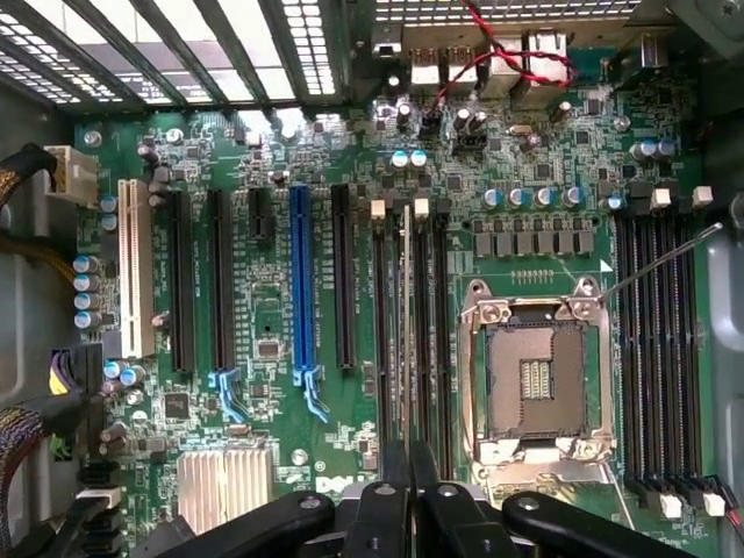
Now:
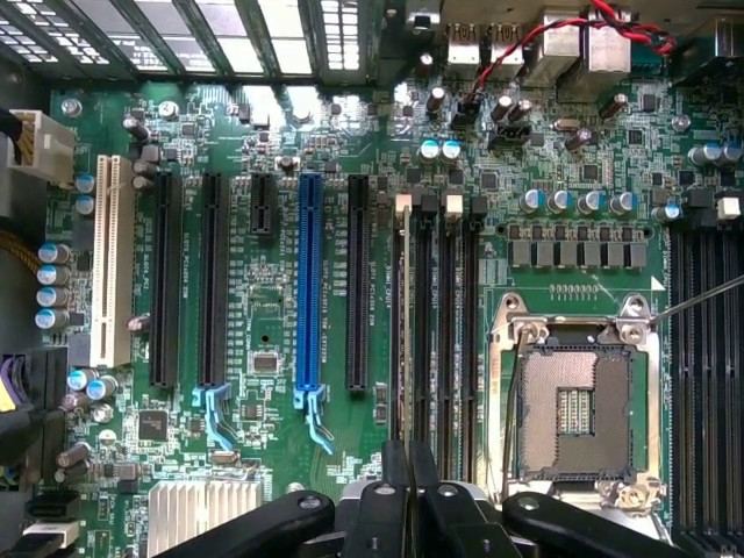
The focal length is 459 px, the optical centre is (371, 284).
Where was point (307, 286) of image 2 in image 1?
[300, 282]
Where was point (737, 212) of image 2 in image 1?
[668, 201]
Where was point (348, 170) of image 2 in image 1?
[331, 180]
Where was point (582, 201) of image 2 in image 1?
[536, 197]
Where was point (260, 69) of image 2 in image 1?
[250, 96]
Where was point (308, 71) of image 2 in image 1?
[292, 96]
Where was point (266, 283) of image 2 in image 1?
[266, 280]
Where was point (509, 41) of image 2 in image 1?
[464, 61]
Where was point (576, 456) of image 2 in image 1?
[538, 417]
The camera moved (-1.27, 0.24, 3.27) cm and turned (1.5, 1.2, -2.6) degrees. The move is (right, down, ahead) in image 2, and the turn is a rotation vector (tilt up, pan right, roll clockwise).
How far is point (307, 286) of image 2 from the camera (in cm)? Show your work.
In image 1: (300, 282)
Lens distortion: small
Corrected for the turn = (300, 282) rotated by (-1.5, -1.2, 2.6) degrees = (290, 291)
Shift in x = 290 − 307 = -17 px
Pixels from centre = 290 − 371 = -81 px
Depth = (focal length × move right − pixels from centre × move ahead) / shift = (459 × (-1.27) − (-81) × 3.27) / (-17) = (-582.93 − (-264.87)) / (-17) = -318.06 / (-17) = 18.7 cm
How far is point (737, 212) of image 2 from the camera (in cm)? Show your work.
In image 1: (668, 201)
Lens distortion: small
Corrected for the turn = (668, 201) rotated by (-1.5, -1.2, 2.6) degrees = (657, 227)
Shift in x = 657 − 737 = -80 px
Pixels from centre = 657 − 371 = 286 px
Depth = (focal length × move right − pixels from centre × move ahead) / shift = (459 × (-1.27) − 286 × 3.27) / (-80) = (-582.93 − 935.22) / (-80) = -1518.15 / (-80) = 19.0 cm
